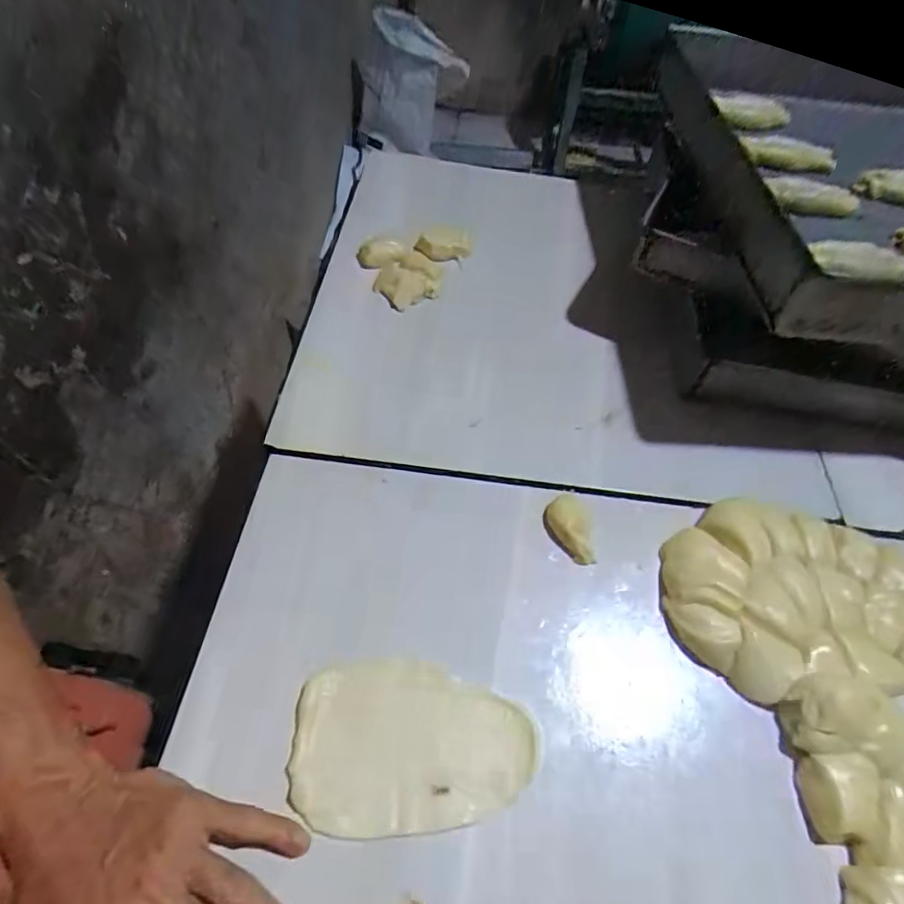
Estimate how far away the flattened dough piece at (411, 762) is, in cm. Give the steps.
Edges: (290, 750), (539, 750)
Actual size ≈ 15.5 cm
Size in pixels = 539 − 290 = 249 px
Focal length ≈ 530 px
Depth = focal length × actual size ÷ size in pixels = 530 × 15.5 ÷ 249 = 33.0 cm
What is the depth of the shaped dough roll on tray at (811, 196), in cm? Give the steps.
Edges: (766, 186), (860, 200)
Actual size ≈ 9.8 cm
Size in pixels = √((860 − 766)² + (200 − 186)²) = 95 px
Depth = focal length × actual size ÷ size in pixels = 530 × 9.8 ÷ 95 = 54.7 cm
